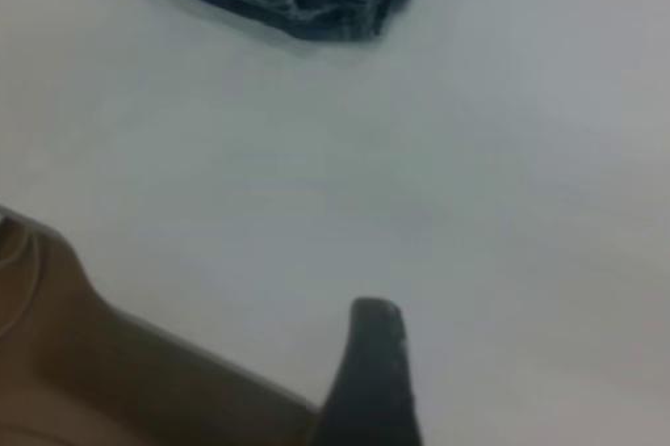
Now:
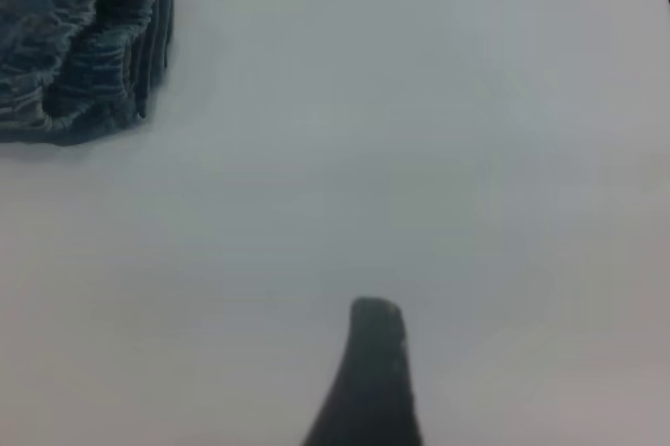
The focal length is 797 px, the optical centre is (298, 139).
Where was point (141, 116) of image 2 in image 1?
[374, 33]
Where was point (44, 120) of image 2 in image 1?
[290, 6]
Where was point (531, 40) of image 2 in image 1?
out of view
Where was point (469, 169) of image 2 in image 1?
out of view
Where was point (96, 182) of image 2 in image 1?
[314, 80]
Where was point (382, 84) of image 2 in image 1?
[625, 81]
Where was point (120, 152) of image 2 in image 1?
[343, 60]
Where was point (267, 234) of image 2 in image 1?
[457, 184]
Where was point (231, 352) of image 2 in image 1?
[389, 278]
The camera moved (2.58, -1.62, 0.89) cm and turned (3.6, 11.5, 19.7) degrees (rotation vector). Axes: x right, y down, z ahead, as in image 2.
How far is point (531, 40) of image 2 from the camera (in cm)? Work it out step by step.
In image 1: out of view, so can't triangulate
Depth ≈ 51.5 cm
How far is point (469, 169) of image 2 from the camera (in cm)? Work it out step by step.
In image 1: out of view, so can't triangulate
Depth ≈ 46.4 cm
